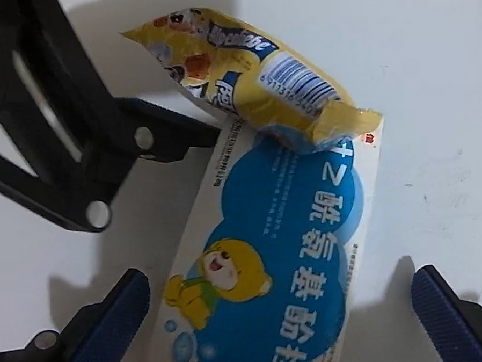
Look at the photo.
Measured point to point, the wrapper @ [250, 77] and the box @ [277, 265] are 60 millimeters apart.
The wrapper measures 29 millimeters across.
